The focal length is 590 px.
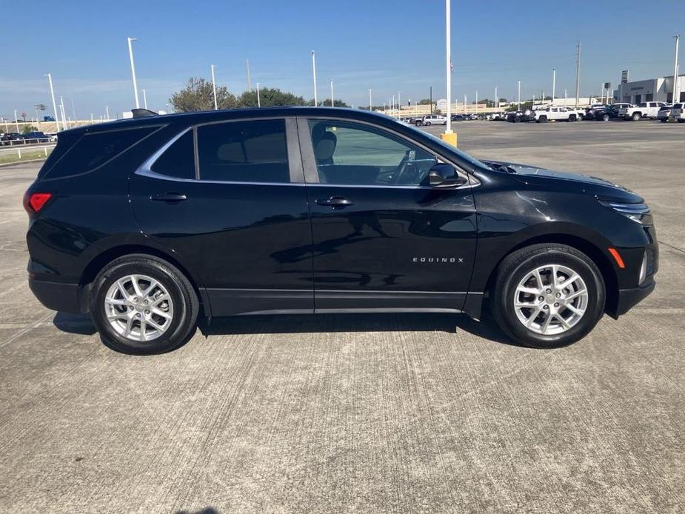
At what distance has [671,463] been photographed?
297 cm

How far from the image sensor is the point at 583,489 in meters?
2.81

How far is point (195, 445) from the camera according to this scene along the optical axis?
3275 mm

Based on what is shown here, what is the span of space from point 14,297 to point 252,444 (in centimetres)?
420

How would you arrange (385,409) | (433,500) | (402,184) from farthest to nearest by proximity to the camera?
(402,184), (385,409), (433,500)

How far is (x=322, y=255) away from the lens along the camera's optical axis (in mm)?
4320

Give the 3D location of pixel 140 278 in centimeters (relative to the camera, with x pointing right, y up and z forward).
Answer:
(-153, -16, 444)

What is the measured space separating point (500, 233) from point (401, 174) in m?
0.85

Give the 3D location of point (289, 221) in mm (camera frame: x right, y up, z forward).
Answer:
(-382, 261, 4270)

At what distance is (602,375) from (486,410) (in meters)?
0.99

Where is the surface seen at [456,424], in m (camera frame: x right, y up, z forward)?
(0.66, -0.97, 3.41)

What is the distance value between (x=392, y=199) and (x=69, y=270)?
249cm

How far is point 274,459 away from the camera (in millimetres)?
3119

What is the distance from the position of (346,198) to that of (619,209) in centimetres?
203

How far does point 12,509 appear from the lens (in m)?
2.78

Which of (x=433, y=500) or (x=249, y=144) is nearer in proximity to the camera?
(x=433, y=500)

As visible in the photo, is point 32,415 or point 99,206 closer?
point 32,415

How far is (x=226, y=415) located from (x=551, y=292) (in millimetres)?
2495

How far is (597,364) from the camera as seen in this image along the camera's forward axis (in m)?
4.16

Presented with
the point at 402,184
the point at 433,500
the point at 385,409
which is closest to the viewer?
the point at 433,500

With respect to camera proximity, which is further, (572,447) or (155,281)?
(155,281)

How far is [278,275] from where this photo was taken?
4391 millimetres

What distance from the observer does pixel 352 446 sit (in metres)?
3.22
